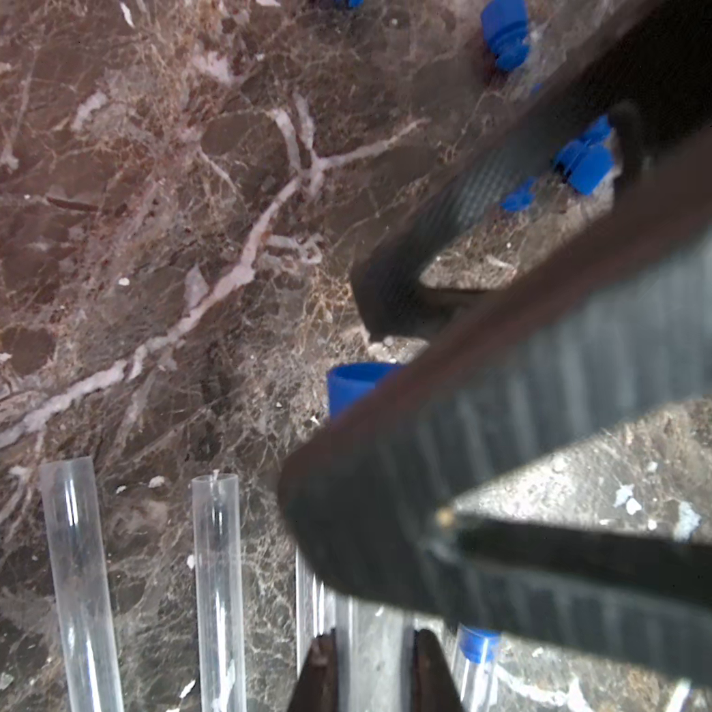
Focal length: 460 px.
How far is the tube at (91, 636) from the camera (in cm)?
15.9
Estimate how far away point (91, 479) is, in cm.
15.6
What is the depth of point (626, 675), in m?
0.180
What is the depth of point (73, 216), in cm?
15.9
